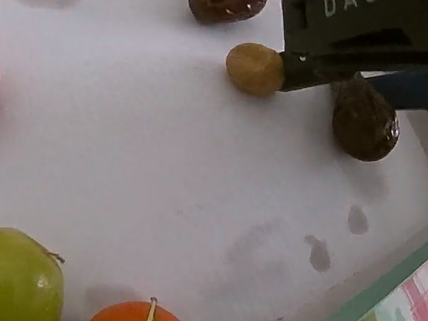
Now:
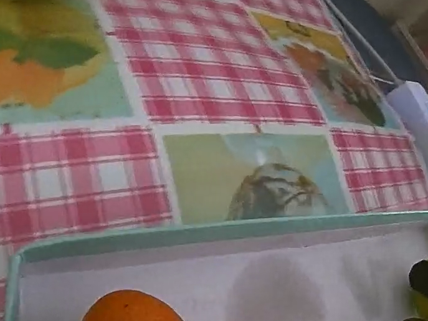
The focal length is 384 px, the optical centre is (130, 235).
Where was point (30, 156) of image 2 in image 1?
out of view
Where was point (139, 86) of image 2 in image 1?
out of view
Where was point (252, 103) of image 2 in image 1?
out of view
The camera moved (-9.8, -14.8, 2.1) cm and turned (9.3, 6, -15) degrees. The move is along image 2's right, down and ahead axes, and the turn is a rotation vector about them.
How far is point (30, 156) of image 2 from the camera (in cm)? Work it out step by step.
In image 1: out of view, so can't triangulate
Depth by eye ≈ 14.3 cm
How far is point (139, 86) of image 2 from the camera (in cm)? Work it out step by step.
In image 1: out of view, so can't triangulate
Depth by eye ≈ 17.1 cm
